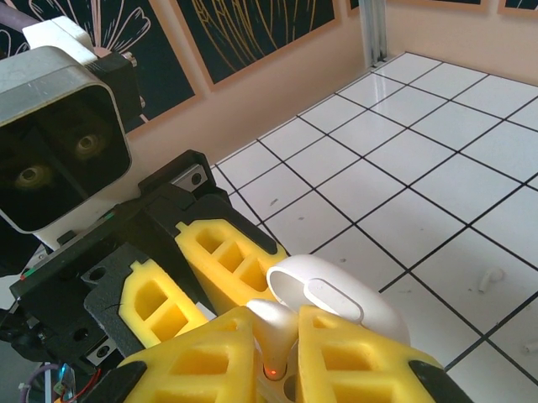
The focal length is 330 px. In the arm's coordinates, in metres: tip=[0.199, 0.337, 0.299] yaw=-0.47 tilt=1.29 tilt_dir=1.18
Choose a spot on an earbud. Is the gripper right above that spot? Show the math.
Earbud: pixel (275, 322)
Where the gripper would land: (276, 327)
Gap right in the picture: about 0.001 m
Gap up in the picture: about -0.003 m
Picture right, in the arm's axes = (cos(yaw), sin(yaw)) = (cos(-0.47), sin(-0.47)) = (0.892, -0.453)
Picture up, in the arm's axes = (-sin(yaw), cos(yaw)) = (0.453, 0.892)
Move = gap right * picture right + gap up * picture up = 0.001 * (0.892, -0.453) + (-0.003) * (0.453, 0.892) = (0.000, -0.003) m
Target = tip + move = (0.199, 0.337) + (0.000, -0.003) = (0.199, 0.334) m
Length of the move = sqrt(0.000^2 + (-0.003)^2) = 0.003 m
Lined up (within 0.02 m)? 0.003 < 0.02, so yes
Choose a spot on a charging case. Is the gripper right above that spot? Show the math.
Charging case: pixel (303, 279)
Where the gripper would land: (276, 327)
Gap right in the picture: about 0.011 m
Gap up in the picture: about 0.008 m
Picture right, in the arm's axes = (cos(yaw), sin(yaw)) = (cos(-0.47), sin(-0.47)) = (0.892, -0.453)
Picture up, in the arm's axes = (-sin(yaw), cos(yaw)) = (0.453, 0.892)
Move = gap right * picture right + gap up * picture up = 0.011 * (0.892, -0.453) + 0.008 * (0.453, 0.892) = (0.013, 0.002) m
Target = tip + move = (0.199, 0.337) + (0.013, 0.002) = (0.212, 0.339) m
Length of the move = sqrt(0.013^2 + 0.002^2) = 0.013 m
Lined up (within 0.02 m)? 0.013 < 0.02, so yes
